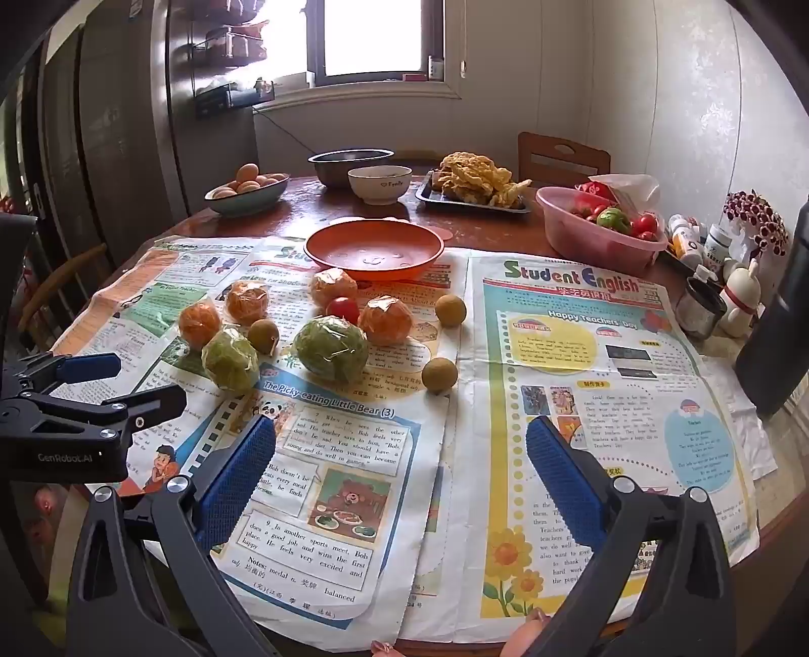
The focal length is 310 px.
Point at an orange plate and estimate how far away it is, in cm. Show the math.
Position in the image: (374, 249)
Opposite edges: (304, 249), (443, 249)
Apparent span = 443 - 304 = 139 px
Actual span ≈ 15.3 cm
Distance = focal length · actual span / apparent span = 310 · 15.3 / 139 = 34.1 cm
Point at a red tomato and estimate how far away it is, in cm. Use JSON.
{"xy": [341, 307], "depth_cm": 24.7}
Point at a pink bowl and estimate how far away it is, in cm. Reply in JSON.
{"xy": [580, 240], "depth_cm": 32.6}
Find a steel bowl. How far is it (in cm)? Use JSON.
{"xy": [332, 167], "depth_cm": 54.8}
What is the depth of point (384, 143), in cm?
116.2
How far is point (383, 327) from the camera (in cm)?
22.1
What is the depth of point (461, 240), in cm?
40.4
